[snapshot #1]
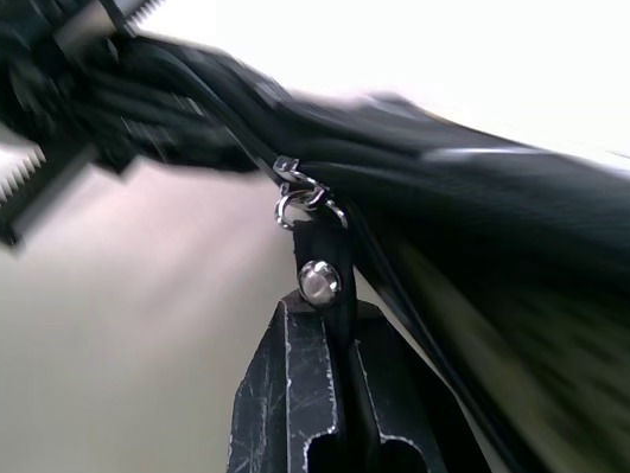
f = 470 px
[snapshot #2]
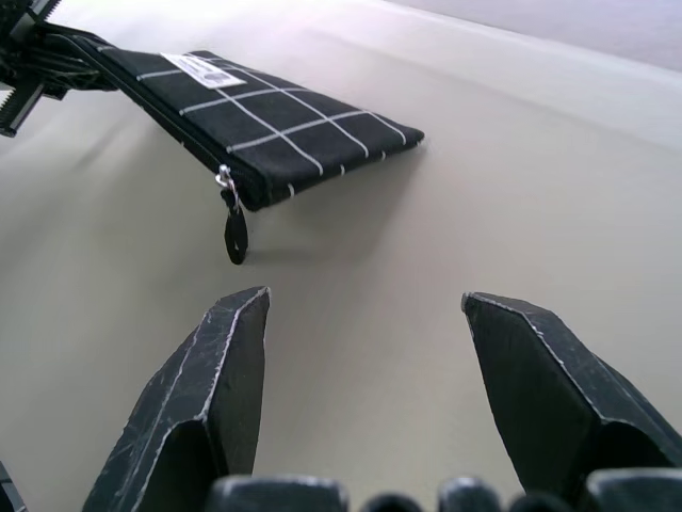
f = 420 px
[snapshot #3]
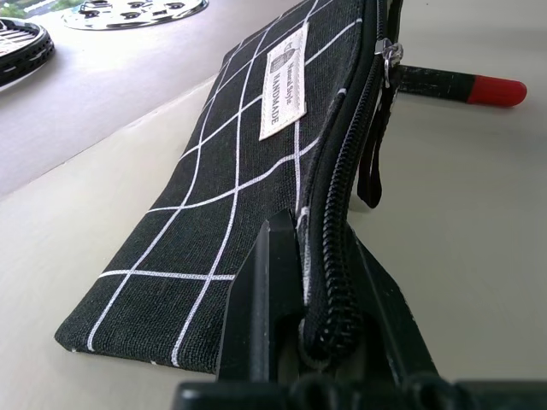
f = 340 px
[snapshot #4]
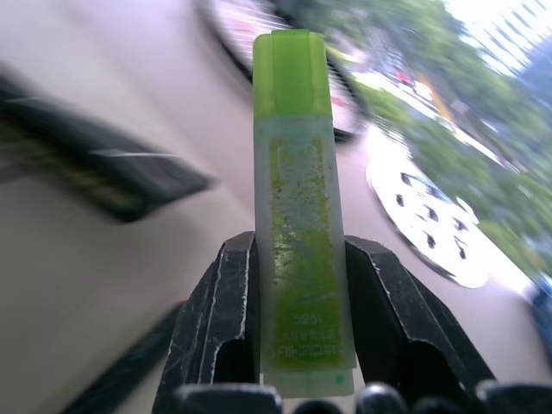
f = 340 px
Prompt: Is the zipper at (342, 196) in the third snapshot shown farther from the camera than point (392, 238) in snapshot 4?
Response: no

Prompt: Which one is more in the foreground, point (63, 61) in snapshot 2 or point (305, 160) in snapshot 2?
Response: point (305, 160) in snapshot 2

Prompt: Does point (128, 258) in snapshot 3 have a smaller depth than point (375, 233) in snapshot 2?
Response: yes

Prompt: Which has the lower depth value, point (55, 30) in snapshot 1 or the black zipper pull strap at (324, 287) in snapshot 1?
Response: the black zipper pull strap at (324, 287) in snapshot 1

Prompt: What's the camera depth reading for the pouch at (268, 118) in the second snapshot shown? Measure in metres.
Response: 0.205 metres

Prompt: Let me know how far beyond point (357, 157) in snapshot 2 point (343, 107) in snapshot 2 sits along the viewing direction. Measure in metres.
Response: 0.049 metres

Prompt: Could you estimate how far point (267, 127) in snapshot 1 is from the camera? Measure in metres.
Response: 0.093 metres

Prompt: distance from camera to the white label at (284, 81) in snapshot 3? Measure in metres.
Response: 0.143 metres

